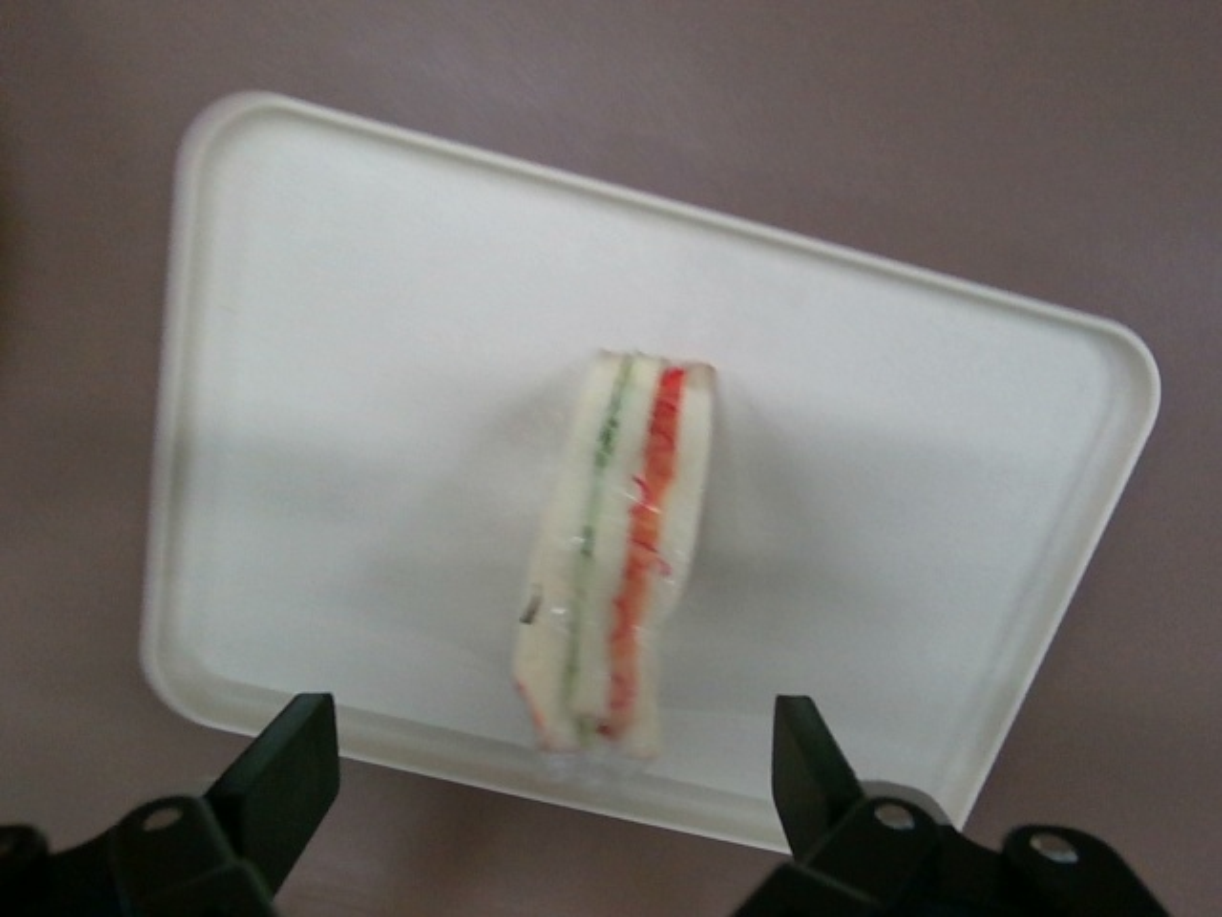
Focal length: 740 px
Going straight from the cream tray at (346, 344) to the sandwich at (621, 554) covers 14.1 cm.
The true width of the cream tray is 27.3 cm.
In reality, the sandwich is 5.7 cm wide.
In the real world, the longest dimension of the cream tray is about 39.4 cm.
